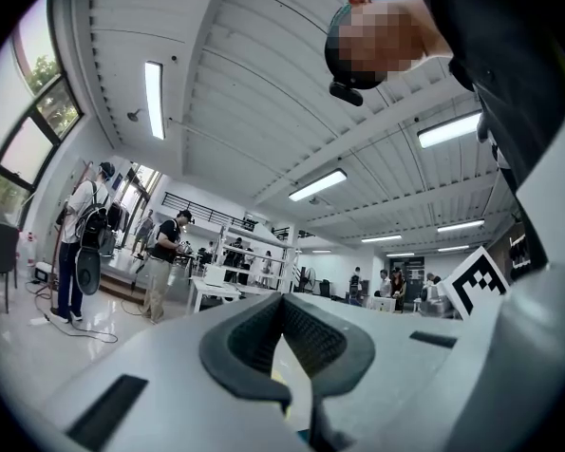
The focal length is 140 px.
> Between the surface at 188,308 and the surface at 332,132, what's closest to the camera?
The surface at 332,132, I think.
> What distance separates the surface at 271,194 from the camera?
Its depth is about 3.08 m.
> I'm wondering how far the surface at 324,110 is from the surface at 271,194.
I get 1.98 m.
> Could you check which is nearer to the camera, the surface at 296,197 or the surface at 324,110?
Looks like the surface at 324,110.
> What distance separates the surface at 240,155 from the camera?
It's 2.26 m away.
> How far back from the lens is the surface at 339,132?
The surface at 339,132 sits about 1.58 m away.
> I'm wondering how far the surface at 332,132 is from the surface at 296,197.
~1.29 m
